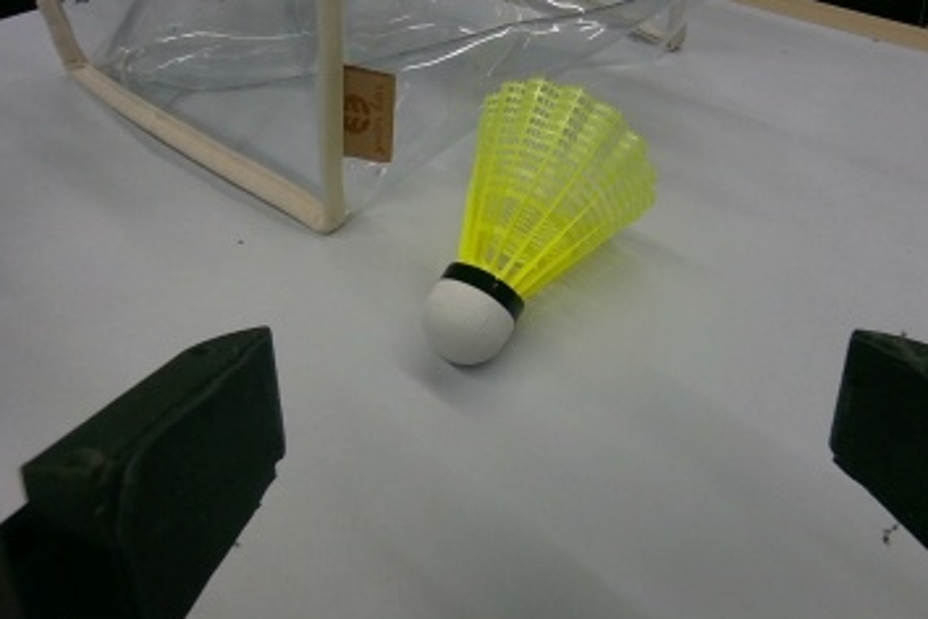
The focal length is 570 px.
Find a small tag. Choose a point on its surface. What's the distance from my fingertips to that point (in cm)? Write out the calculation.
Where the fingertips would meet: pixel (552, 344), depth ~ 11.2 cm
Small tag: pixel (368, 85), depth ~ 18.9 cm
Forward = object depth - fingertip depth = 18.9 - 11.2 = 7.7 cm
Right of the fingertips ~ -5.5 cm
Down from the fingertips ~ -8.2 cm
Distance = sqrt(forward**2 + right**2 + down**2) = sqrt(7.7**2 + (-5.5)**2 + (-8.2)**2) = 12.5 cm
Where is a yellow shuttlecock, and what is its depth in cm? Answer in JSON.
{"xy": [564, 174], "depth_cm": 16.4}
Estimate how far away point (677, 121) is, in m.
0.265
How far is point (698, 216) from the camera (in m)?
0.220
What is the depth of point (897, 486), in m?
0.078
